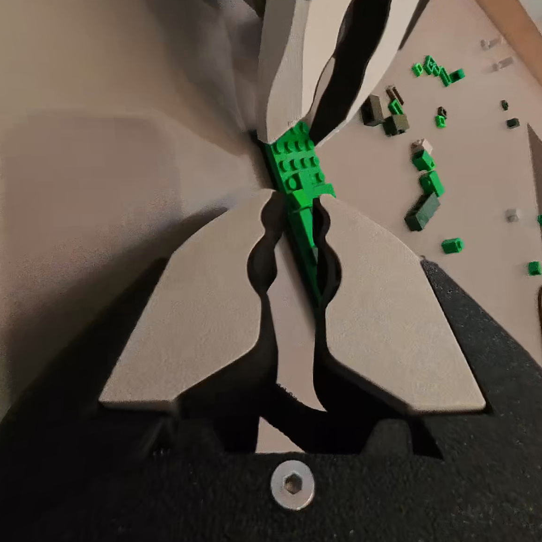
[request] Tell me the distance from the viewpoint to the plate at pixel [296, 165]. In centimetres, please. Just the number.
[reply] 16.0
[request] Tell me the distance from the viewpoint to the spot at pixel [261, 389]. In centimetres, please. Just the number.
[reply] 7.8
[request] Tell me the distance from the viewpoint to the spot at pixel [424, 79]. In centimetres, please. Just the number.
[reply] 25.9
